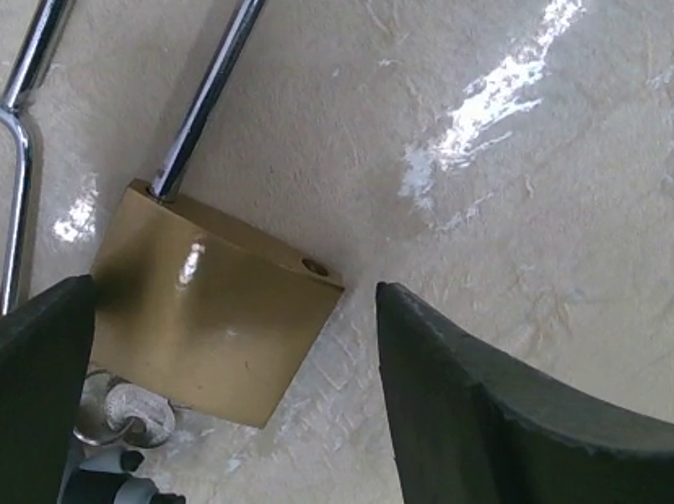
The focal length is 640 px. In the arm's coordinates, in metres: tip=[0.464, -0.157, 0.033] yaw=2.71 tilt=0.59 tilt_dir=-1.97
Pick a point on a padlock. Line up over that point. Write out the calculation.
Padlock: at (214, 311)
Going straight down, the gripper lands at: (234, 295)
Gap right in the image: about -0.005 m
Gap up in the image: about -0.003 m
Image right, in the arm's axes = (cos(yaw), sin(yaw)) = (cos(2.71), sin(2.71)) = (-0.908, 0.418)
Image up, in the arm's axes = (-sin(yaw), cos(yaw)) = (-0.418, -0.908)
Move = gap right * image right + gap up * image up = -0.005 * (-0.908, 0.418) + (-0.003) * (-0.418, -0.908) = (0.006, 0.001) m
Target = tip + move = (0.464, -0.157) + (0.006, 0.001) = (0.470, -0.156) m
Distance to move = sqrt(0.006^2 + 0.001^2) = 0.006 m
Lined up before moving (within 0.02 m)? 0.006 < 0.02, so yes
